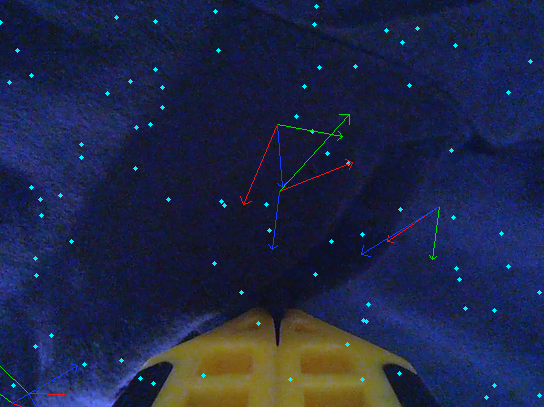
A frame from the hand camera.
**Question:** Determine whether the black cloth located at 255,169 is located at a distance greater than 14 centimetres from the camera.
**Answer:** no

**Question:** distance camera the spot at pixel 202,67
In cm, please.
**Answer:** It's about 9.5 centimetres away.

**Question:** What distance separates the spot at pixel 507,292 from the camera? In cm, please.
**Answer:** The camera is 10.3 centimetres from the spot at pixel 507,292.

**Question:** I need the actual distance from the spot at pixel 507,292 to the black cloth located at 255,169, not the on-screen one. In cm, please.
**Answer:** About 8.6 centimetres.

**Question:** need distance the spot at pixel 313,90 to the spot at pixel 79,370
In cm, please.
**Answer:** Around 10.9 centimetres, point to point.

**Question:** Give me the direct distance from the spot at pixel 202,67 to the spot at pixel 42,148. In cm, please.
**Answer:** It comes to 5.5 centimetres.

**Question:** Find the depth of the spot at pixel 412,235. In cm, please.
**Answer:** I'd estimate 10.1 centimetres.

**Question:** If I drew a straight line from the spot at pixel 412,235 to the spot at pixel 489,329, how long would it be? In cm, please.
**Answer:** approx 4.0 centimetres

